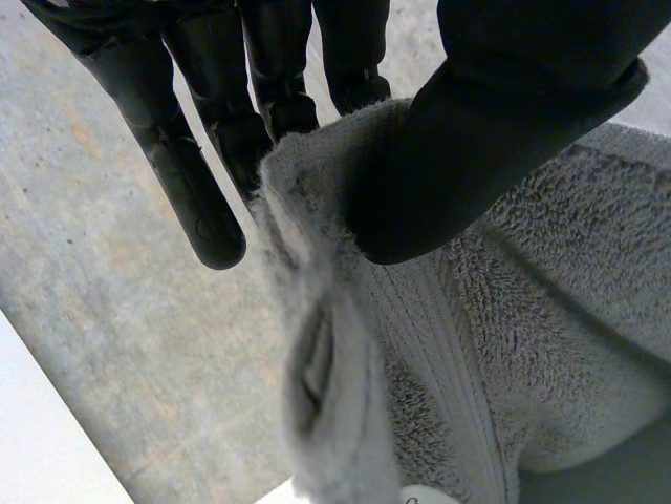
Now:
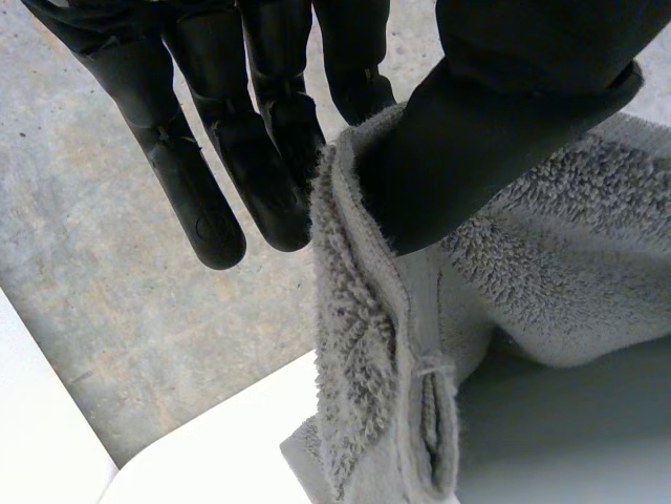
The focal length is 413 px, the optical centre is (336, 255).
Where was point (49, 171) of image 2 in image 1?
[96, 274]
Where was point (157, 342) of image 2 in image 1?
[208, 432]
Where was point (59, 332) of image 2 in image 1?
[113, 430]
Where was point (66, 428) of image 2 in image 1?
out of view
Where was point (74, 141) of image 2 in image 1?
[117, 242]
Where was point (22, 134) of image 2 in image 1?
[69, 241]
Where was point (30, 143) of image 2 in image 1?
[77, 248]
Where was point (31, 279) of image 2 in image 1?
[85, 380]
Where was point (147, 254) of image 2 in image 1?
[192, 345]
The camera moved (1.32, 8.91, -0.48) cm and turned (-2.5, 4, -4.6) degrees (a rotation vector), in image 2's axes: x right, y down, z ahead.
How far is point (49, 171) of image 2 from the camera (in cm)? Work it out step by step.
In image 1: (96, 274)
Lens distortion: small
With the camera's turn undone = (96, 274) rotated by (2.5, -4, 4.6) degrees = (56, 235)
Disparity in y = 235 - 171 = 64 px
Pixels from centre = 235 - 255 = -20 px
Depth = (focal length * move down - pixels from centre * move ahead) / disparity = (413 * 8.91 - (-20) * (-0.48)) / 64 = (3679.83 - 9.6) / 64 = 3670.23 / 64 = 57.3 cm
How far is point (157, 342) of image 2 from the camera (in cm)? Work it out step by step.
In image 1: (208, 432)
Lens distortion: small
With the camera's turn undone = (208, 432) rotated by (2.5, -4, 4.6) degrees = (165, 403)
Disparity in y = 403 - 342 = 61 px
Pixels from centre = 403 - 255 = 148 px
Depth = (focal length * move down - pixels from centre * move ahead) / disparity = (413 * 8.91 - 148 * (-0.48)) / 61 = (3679.83 - (-71.04)) / 61 = 3750.87 / 61 = 61.5 cm
